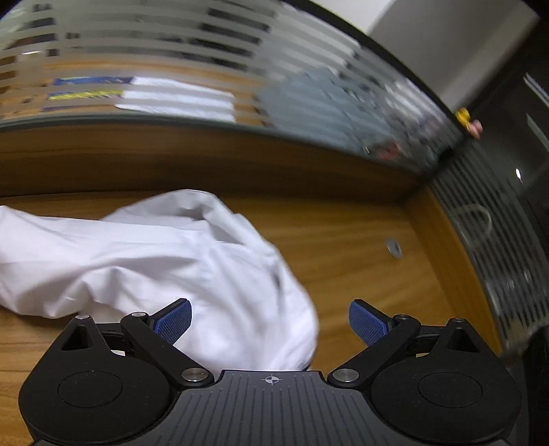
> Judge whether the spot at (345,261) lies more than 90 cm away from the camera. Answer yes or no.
No.
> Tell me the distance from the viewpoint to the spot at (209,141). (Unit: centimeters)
34.9 cm.
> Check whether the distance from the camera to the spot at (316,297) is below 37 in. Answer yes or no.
Yes.
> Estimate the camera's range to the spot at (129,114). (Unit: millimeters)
264 mm.
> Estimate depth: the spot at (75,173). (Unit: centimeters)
29.0 cm.
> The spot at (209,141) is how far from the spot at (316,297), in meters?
0.293 m.
